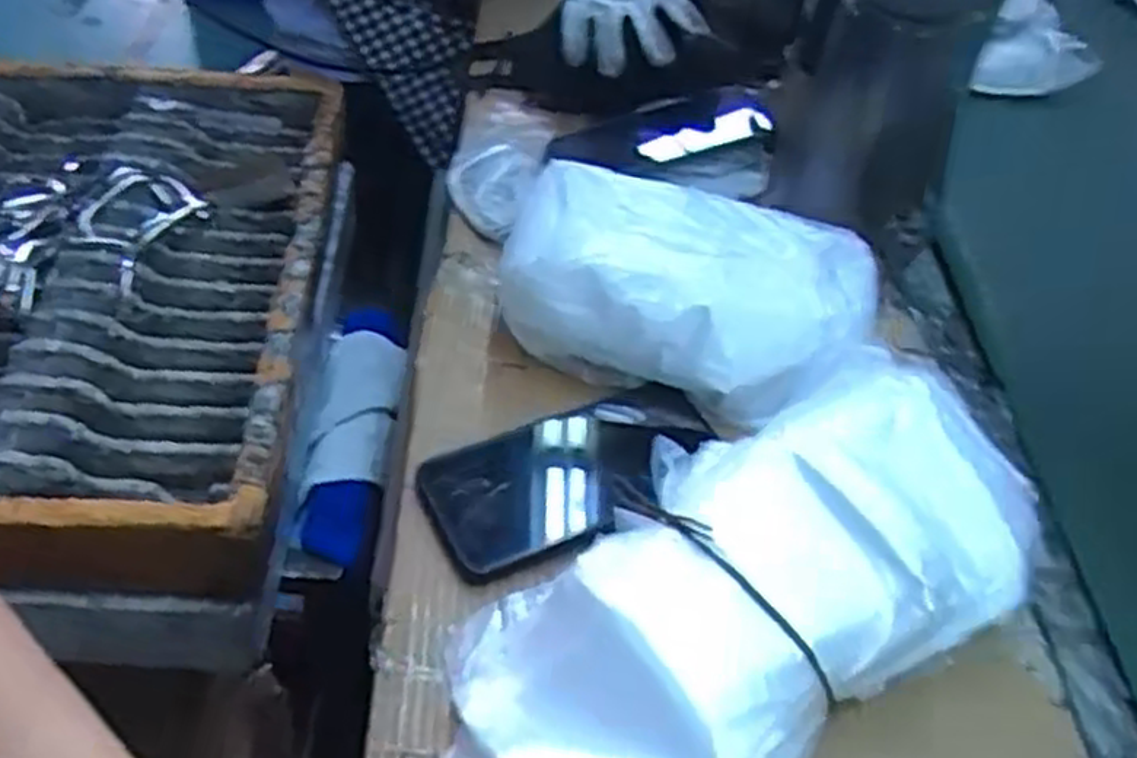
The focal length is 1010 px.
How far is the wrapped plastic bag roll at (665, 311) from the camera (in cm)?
61.5
